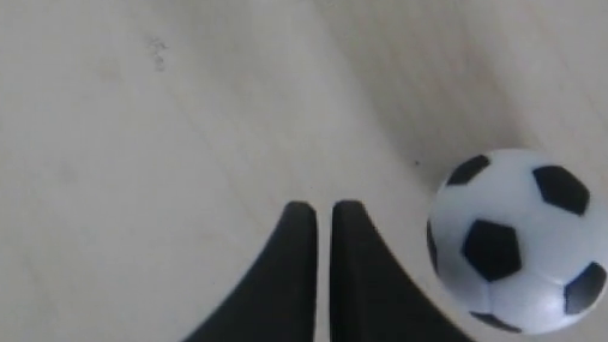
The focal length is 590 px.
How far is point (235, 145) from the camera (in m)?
0.144
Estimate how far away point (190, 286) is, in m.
0.147
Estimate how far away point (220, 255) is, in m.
0.146
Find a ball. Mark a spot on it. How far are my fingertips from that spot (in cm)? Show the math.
Where the fingertips would meet: at (324, 243), depth ≈ 12.0 cm
Ball: at (523, 249), depth ≈ 10.1 cm
Ahead = object depth − fingertip depth = 10.1 − 12.0 = -1.9 cm
Right of the fingertips ≈ 3.4 cm
Down from the fingertips ≈ -0.4 cm
Straight-line distance = √(ahead² + right² + down²) = √((-1.9)² + 3.4² + (-0.4)²) = 3.9 cm
